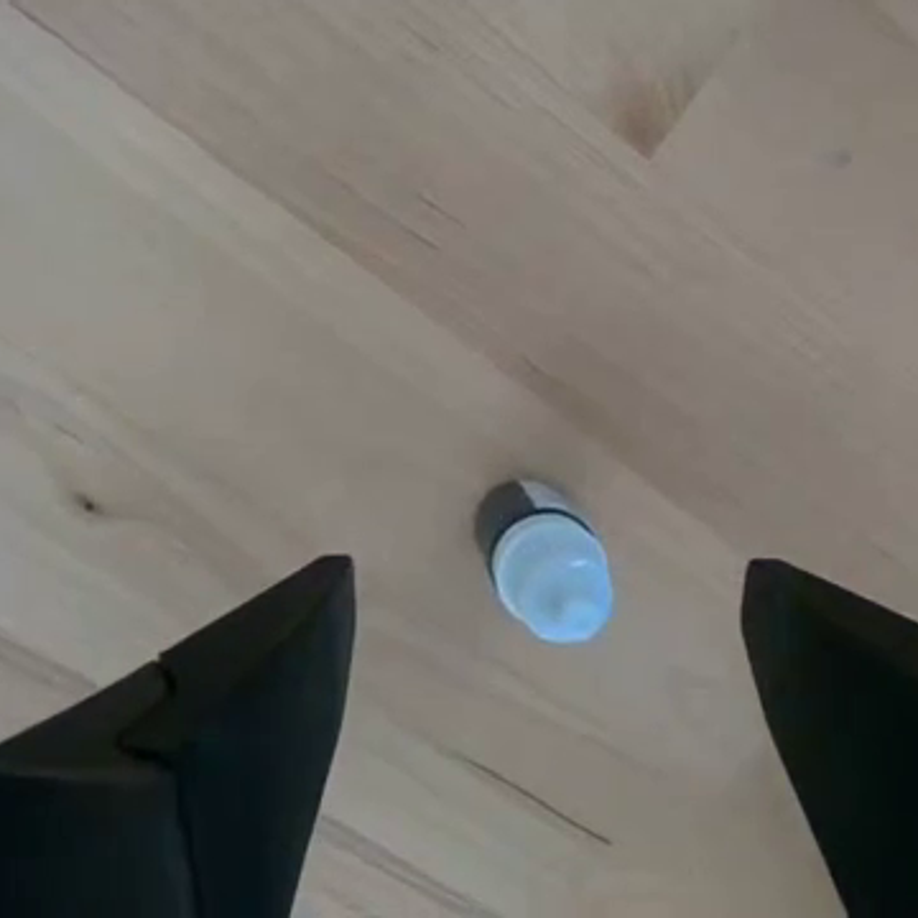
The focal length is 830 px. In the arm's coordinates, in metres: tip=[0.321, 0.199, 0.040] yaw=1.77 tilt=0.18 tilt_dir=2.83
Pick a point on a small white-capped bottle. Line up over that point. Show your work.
Small white-capped bottle: at (539, 539)
Going straight down, the gripper lands at: (541, 554)
Gap right in the picture ≈ 0.000 m
Gap up in the picture ≈ 0.002 m
Picture right, in the arm's axes = (cos(yaw), sin(yaw)) = (cos(1.77), sin(1.77)) = (-0.198, 0.980)
Picture up, in the arm's axes = (-sin(yaw), cos(yaw)) = (-0.980, -0.198)
Move = gap right × picture right + gap up × picture up = 0.000 × (-0.198, 0.980) + 0.002 × (-0.980, -0.198) = (-0.002, 0.000) m
Target = tip + move = (0.321, 0.199) + (-0.002, 0.000) = (0.319, 0.199) m
Distance to move = √((-0.002)² + 0.000²) = 0.002 m
Lined up before moving (within 0.02 m)? 0.002 < 0.02, so yes
